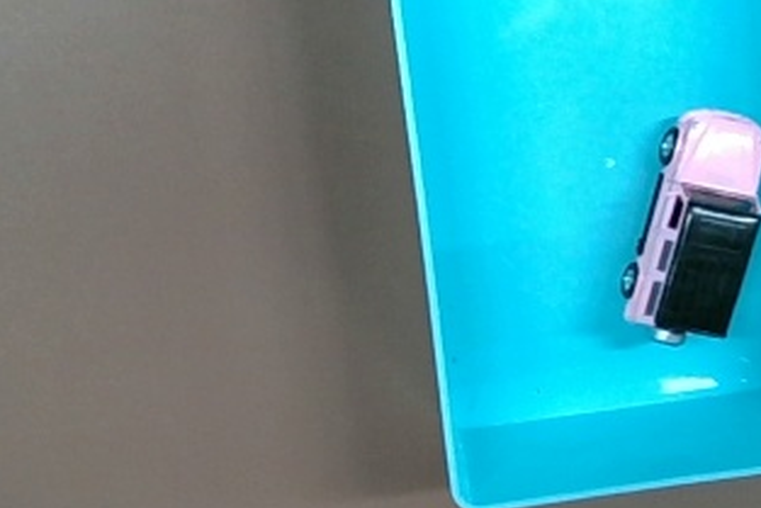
(1) How wide is the toy near (684, 278), so I know how far to open the claw? Answer in a sentence.
Solution: The toy near (684, 278) measures 5.8 cm across.
(2) What distance is the toy near (684, 278) from the camera at? Answer in a sentence.
Solution: In camera coordinates, the toy near (684, 278) has a depth of 51.0 cm.
(3) The length of the toy near (684, 278) is what? Answer in a sentence.
Solution: In the real world, the longest dimension of the toy near (684, 278) is about 13.0 cm.
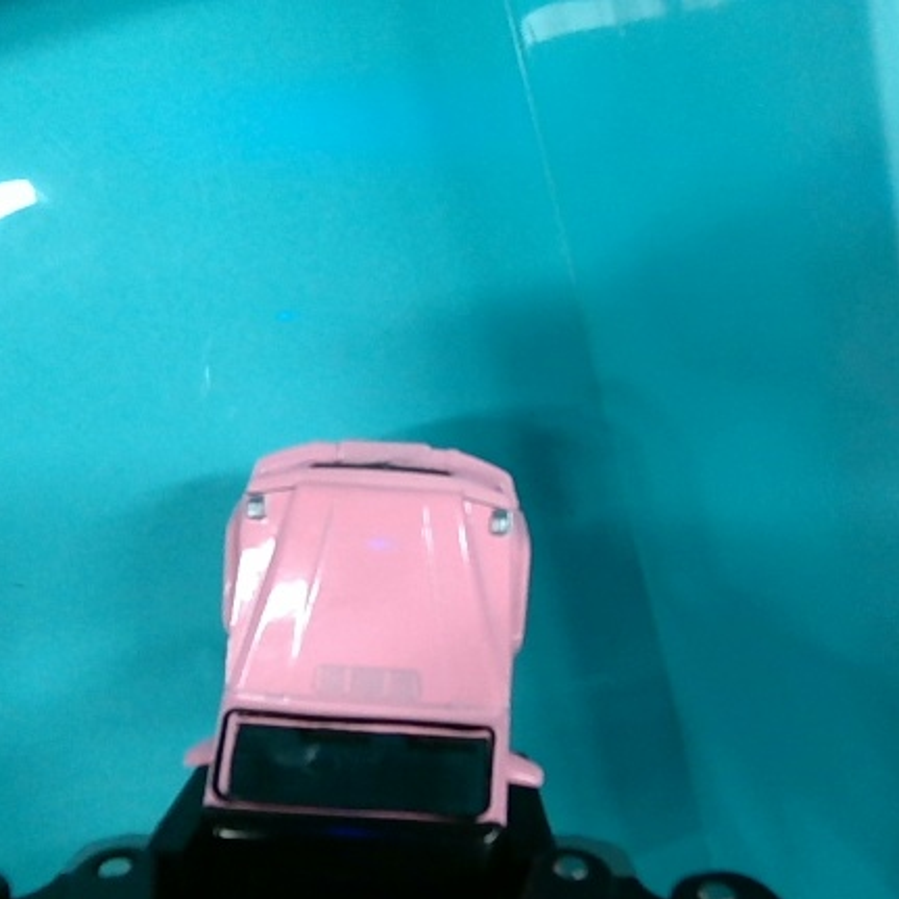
(4) How wide is the pink jeep toy near (378, 553), so I know how far to open the claw? Answer in a sentence.
Solution: The pink jeep toy near (378, 553) measures 4.6 cm across.
(5) What distance is the turquoise bin near (90, 255) from the camera at? Answer in a sentence.
Solution: In camera coordinates, the turquoise bin near (90, 255) has a depth of 16.7 cm.
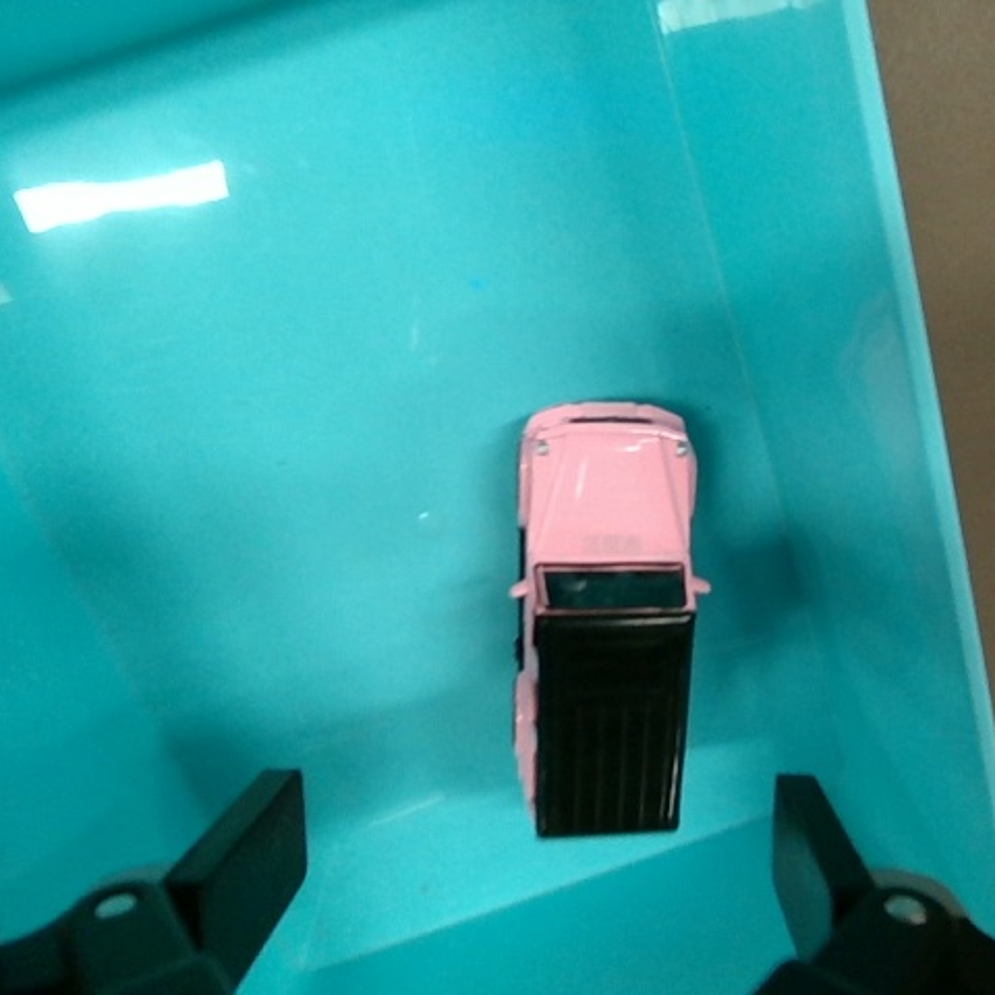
(6) What distance is the pink jeep toy near (606, 589) from the camera at? Answer in a sentence.
Solution: In camera coordinates, the pink jeep toy near (606, 589) has a depth of 22.3 cm.
